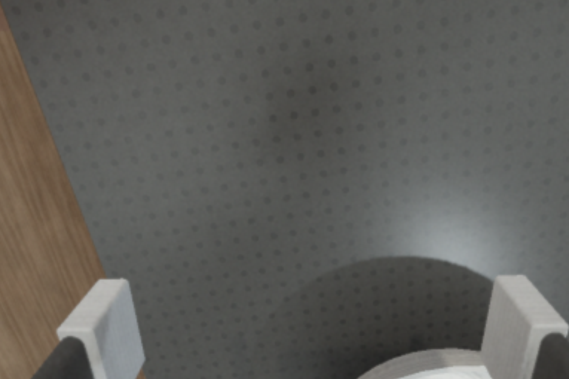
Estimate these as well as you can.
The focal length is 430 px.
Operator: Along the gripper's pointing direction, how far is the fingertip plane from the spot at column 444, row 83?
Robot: 4.5 inches.
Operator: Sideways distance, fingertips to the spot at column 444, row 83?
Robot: 2.3 inches to the right.
